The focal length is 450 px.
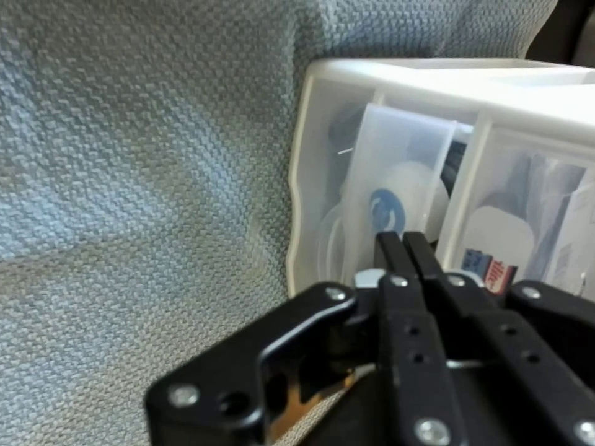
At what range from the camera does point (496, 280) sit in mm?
155

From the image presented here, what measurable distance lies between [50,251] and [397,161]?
0.482ft

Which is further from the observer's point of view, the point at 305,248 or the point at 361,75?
the point at 305,248

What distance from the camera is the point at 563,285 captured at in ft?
0.46

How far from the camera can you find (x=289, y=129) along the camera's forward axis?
0.770 feet

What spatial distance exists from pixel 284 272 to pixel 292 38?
0.13 meters

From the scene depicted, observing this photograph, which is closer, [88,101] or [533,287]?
[533,287]

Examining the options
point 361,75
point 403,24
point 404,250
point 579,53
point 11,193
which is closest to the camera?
point 404,250

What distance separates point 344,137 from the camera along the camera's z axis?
0.23 meters

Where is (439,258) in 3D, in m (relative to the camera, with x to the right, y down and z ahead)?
(0.054, 0.014, 0.170)

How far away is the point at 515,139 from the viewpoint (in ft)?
0.49

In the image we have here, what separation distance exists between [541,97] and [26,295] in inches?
8.43

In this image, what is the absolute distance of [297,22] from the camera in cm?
20.7

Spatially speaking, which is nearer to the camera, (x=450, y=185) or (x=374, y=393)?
(x=374, y=393)

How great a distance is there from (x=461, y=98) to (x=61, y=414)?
0.23m

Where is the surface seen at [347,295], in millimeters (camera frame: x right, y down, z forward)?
(13, 19, 120)

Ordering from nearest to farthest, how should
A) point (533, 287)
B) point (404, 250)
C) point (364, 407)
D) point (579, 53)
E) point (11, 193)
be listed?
point (364, 407), point (533, 287), point (404, 250), point (11, 193), point (579, 53)

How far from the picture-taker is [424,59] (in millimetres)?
262

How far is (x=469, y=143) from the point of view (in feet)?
0.52

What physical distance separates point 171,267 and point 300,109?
104 mm

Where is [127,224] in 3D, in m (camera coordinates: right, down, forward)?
(-0.075, 0.001, 0.207)

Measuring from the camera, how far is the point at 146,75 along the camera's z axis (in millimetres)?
188

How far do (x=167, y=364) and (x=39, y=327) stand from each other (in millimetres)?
69
